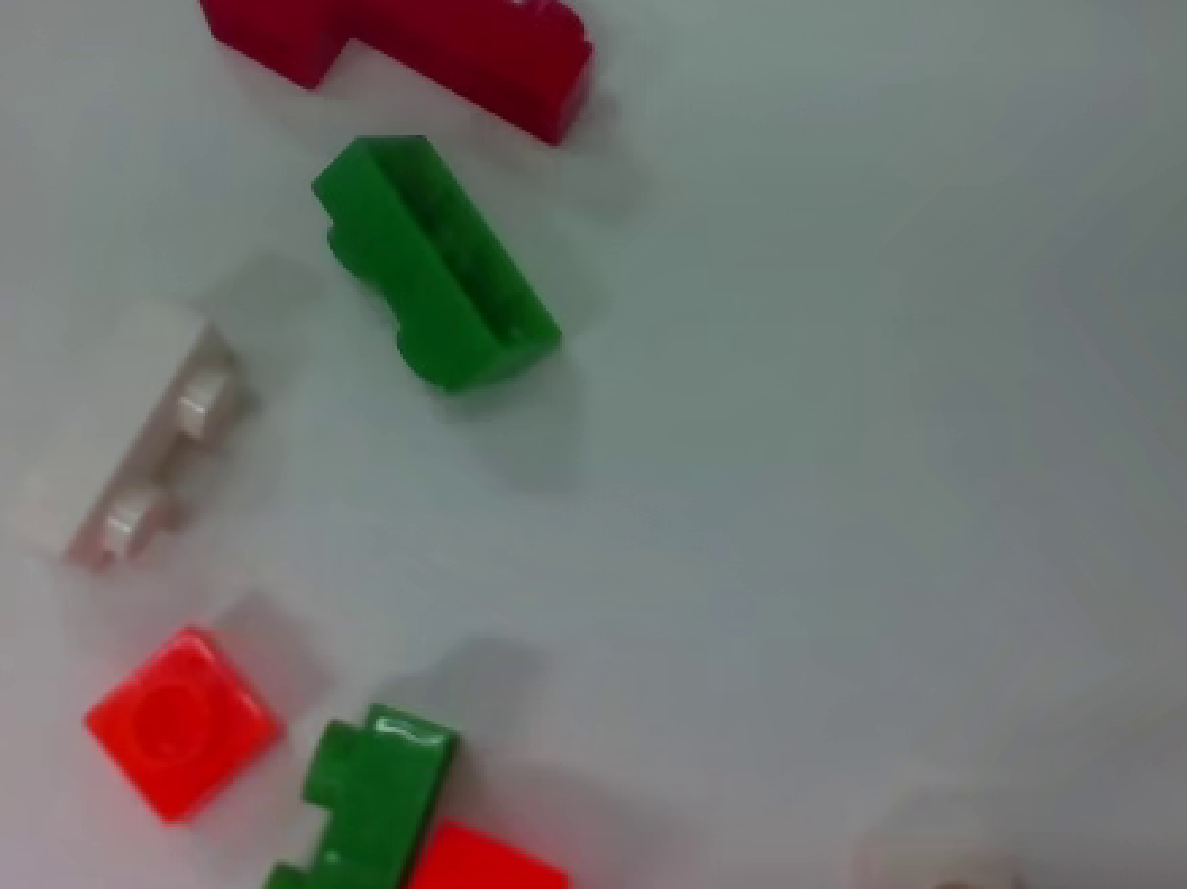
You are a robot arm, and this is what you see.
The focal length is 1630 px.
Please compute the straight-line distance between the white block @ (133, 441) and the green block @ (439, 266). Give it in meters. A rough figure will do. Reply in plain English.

The estimated distance from the green block @ (439, 266) to the white block @ (133, 441) is 0.04m.

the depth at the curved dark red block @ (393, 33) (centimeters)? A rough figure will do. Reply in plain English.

The z-distance from the camera to the curved dark red block @ (393, 33) is 21cm.

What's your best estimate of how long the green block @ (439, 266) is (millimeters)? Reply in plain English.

Based on the photo, the length of the green block @ (439, 266) is estimated at 34mm.

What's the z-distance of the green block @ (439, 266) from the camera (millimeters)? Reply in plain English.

Seen from the camera, the green block @ (439, 266) lies at a depth of 192mm.

